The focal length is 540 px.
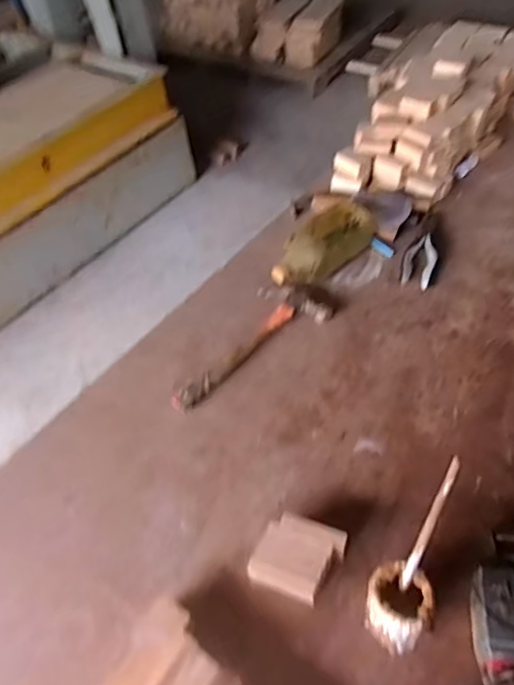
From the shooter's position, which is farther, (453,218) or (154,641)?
(453,218)

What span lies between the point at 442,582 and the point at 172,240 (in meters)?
1.76

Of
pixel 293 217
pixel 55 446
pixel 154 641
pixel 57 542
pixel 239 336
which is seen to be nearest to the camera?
pixel 154 641

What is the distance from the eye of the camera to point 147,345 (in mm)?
912

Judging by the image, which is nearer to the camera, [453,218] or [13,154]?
[453,218]

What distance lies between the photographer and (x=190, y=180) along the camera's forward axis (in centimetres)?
229.2

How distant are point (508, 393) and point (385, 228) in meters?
0.38

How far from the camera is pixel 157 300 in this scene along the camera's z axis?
6.592ft

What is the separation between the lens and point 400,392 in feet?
2.65

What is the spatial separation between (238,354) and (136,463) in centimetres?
22.9

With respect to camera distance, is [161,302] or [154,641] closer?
[154,641]

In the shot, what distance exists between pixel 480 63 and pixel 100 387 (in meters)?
1.06

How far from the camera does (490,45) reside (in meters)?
1.21

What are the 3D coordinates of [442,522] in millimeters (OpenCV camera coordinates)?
(240, 233, 695)

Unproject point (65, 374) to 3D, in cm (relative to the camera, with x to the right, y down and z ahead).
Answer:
(-65.3, 10.9, 182.5)

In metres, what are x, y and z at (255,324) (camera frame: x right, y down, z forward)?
(-0.002, -0.031, 0.929)

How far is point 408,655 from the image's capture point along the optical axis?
59.0cm

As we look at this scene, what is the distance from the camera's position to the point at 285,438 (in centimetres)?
77.5

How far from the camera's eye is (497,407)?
0.77 m

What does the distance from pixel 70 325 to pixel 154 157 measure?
2.512 ft

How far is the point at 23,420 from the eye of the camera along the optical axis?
5.703 ft

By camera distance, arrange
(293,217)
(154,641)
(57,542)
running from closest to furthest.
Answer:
(154,641) → (57,542) → (293,217)

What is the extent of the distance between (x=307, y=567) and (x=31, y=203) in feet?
5.45
